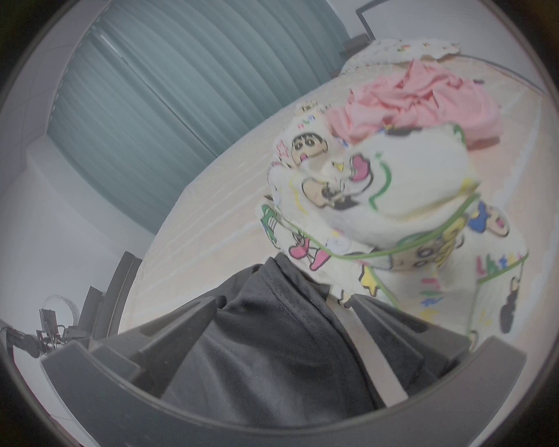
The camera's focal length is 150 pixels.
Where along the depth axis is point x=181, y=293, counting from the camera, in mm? 231
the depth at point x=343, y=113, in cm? 14.6
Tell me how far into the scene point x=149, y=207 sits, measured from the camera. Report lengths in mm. 1604
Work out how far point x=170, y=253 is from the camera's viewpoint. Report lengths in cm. 38.9
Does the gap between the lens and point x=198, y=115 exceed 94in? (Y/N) N.
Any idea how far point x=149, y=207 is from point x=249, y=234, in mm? 2179
